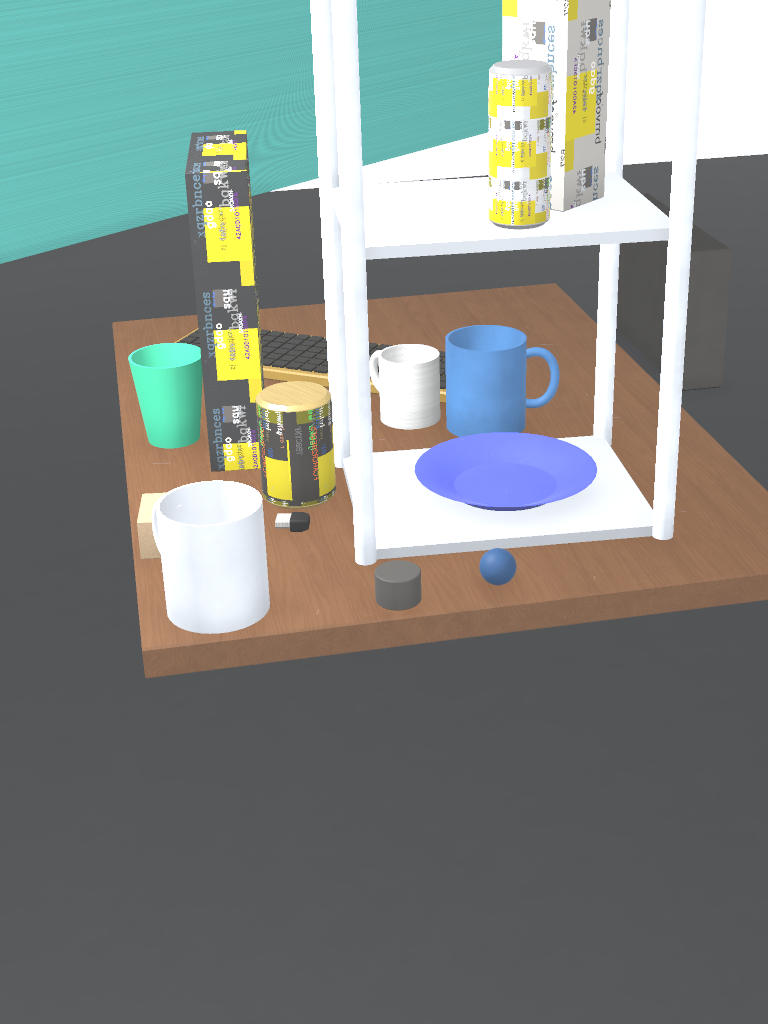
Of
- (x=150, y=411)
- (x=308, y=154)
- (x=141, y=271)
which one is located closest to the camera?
(x=150, y=411)

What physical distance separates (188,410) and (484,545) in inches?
15.84

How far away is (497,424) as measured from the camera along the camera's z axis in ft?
5.246

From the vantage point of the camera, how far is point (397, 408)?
1633 mm

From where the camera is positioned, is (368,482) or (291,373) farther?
(291,373)

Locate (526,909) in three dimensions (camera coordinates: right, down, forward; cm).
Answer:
(20.0, 55.9, 208.4)

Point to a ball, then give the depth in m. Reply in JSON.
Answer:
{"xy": [497, 566], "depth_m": 1.295}

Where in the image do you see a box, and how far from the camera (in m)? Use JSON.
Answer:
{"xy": [226, 294], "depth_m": 1.471}

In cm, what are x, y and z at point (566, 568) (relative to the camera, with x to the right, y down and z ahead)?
(16.5, 5.1, 133.9)

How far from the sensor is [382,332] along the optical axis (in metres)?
1.937

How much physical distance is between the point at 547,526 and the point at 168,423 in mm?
449

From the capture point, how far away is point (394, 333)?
1.932 meters

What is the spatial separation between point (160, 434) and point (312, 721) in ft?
3.358

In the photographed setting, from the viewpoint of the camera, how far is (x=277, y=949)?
2.026 meters

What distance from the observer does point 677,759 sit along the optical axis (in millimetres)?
2392

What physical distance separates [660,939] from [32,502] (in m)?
1.865

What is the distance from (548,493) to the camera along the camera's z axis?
1448 mm

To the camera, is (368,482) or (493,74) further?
(368,482)

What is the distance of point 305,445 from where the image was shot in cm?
143.4
